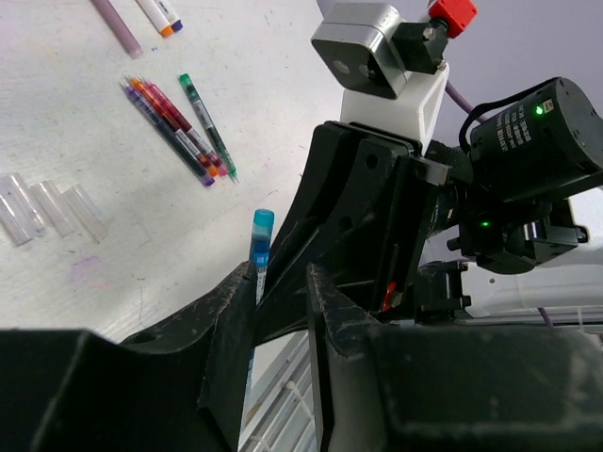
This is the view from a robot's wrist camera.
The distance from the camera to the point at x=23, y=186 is 25 centimetres.
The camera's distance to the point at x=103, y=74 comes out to 31 centimetres.
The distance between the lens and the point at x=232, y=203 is 40 centimetres.
